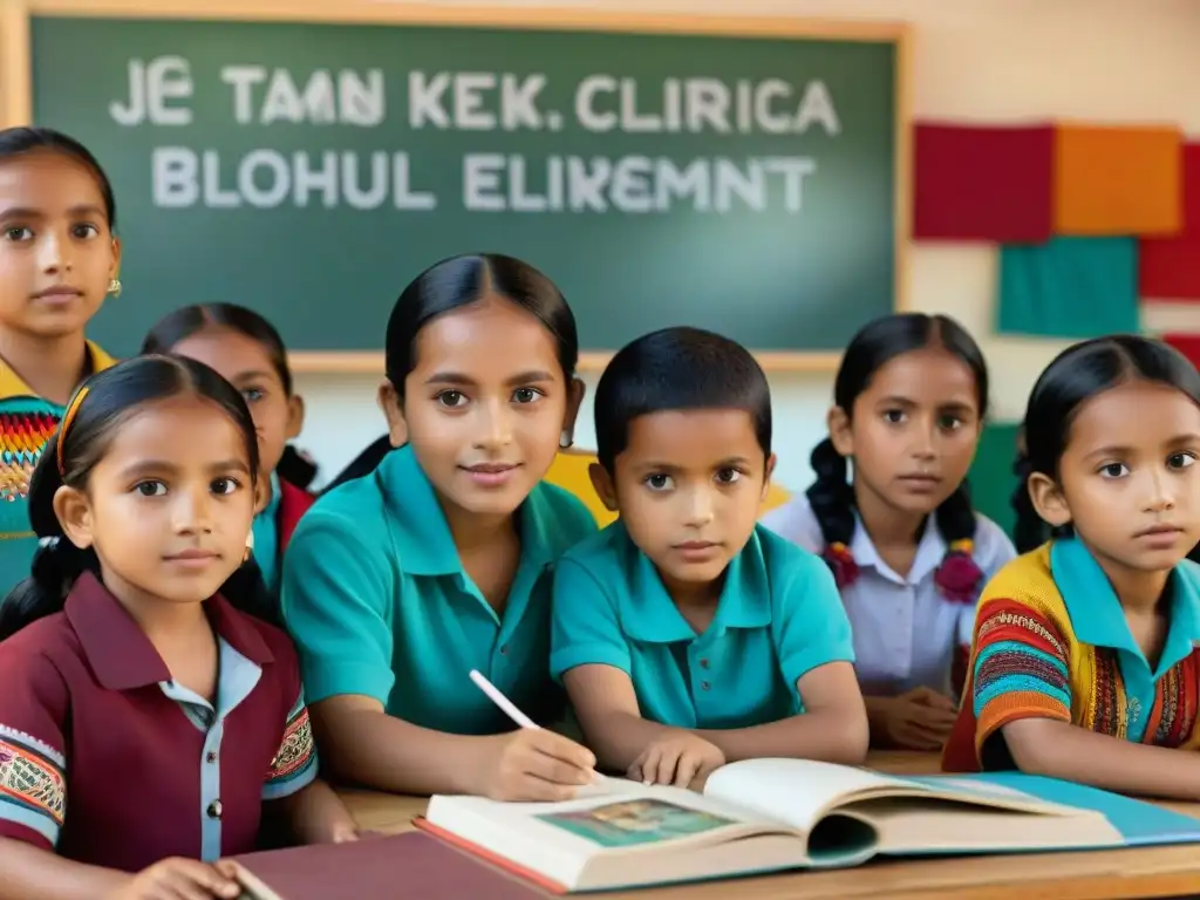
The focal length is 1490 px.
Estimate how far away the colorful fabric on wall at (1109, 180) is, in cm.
341.2
